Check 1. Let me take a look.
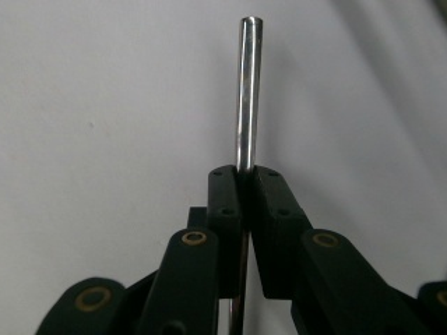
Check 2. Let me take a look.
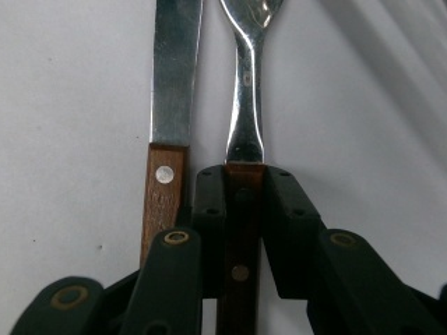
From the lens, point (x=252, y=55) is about 9.8 cm away.
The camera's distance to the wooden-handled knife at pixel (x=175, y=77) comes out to 9.6 cm.
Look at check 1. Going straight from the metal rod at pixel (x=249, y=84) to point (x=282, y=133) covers 3.1 cm.
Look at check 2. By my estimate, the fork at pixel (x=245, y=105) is 10.1 cm from the camera.
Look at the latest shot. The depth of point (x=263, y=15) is 9.5 cm.
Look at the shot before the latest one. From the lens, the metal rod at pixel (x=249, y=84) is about 9.2 cm away.
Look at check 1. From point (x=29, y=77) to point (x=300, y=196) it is 11.7 cm.
